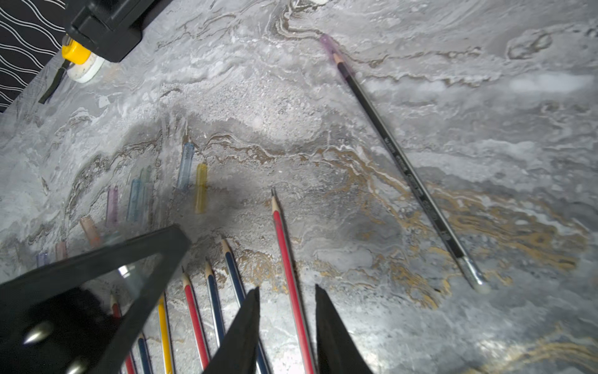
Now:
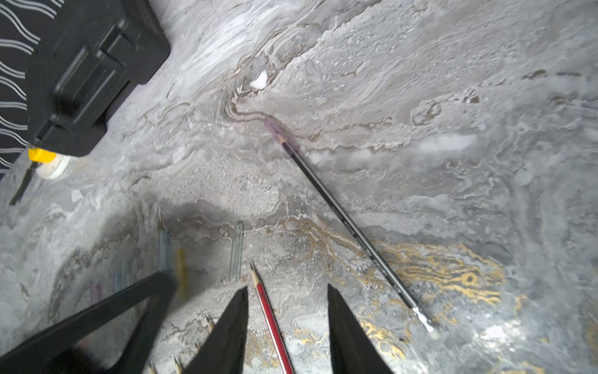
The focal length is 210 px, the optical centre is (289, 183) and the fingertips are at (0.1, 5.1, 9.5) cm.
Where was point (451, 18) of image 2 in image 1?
out of view
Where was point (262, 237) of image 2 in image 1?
[295, 164]
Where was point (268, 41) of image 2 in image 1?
out of view
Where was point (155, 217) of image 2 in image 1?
[181, 131]
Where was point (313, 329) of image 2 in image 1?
[335, 263]
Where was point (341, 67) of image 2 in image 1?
out of view
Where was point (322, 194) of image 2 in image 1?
[376, 126]
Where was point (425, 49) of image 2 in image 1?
out of view
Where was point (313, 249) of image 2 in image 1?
[350, 184]
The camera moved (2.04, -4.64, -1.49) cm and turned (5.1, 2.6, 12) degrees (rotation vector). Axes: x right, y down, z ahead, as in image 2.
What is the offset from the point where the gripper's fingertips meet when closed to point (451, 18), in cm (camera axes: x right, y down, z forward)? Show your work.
Match in image 1: out of view, so can't triangulate
Depth: about 16.2 cm
Right of the camera: about 12.6 cm
Down from the camera: about -11.9 cm
From the fingertips = (right, down, depth) - fingertips = (12.6, -11.9, 16.2) - (0.1, 5.1, 9.5) = (12.5, -17.0, 6.7) cm
If I closed now, would that point be between the fingertips? no
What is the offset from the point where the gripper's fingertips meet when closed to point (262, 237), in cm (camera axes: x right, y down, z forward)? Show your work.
Match in image 1: (295, 164)
Lens distortion: small, but non-square pixels can throw off triangulation
Depth: about 19.7 cm
Right of the camera: about -2.5 cm
Down from the camera: about 4.7 cm
From the fingertips = (right, down, depth) - fingertips = (-2.5, 4.7, 19.7) - (0.1, 5.1, 9.5) = (-2.6, -0.4, 10.2) cm
If I closed now, would that point be between the fingertips? no
